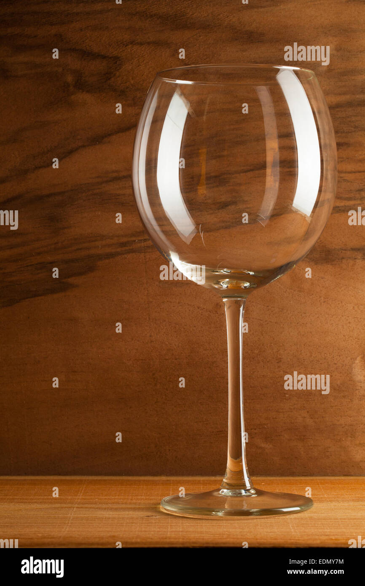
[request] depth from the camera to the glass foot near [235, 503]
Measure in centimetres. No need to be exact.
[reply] That's 54 centimetres.
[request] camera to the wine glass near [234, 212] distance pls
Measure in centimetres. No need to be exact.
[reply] It's about 52 centimetres away.
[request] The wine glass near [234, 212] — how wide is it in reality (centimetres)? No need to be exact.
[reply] roughly 9 centimetres
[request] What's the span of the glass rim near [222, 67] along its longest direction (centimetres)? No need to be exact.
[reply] Maybe 8 centimetres.
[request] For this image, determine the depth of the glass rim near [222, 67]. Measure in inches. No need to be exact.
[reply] It's roughly 21 inches from the lens.
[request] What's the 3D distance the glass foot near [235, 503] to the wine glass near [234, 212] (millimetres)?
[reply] 145 millimetres or so.
